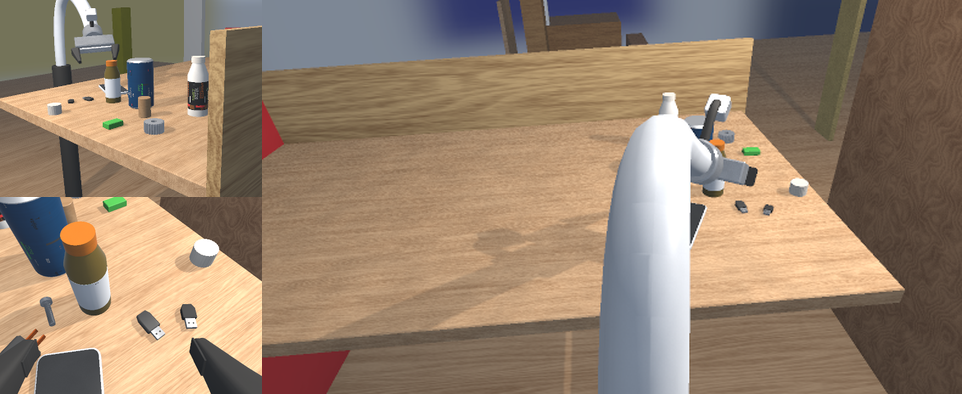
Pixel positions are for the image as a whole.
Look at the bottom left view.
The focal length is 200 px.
The picture puts the surface at <186, 298> at a depth of 26.5 centimetres.
Looking through the camera, the plug at <150, 325> is about 23.4 centimetres away.
The camera is separated from the block at <115, 203> by 35.5 centimetres.
Of the two, the cylinder at <68, 209> and the can at <33, 216>, the farther is the cylinder.
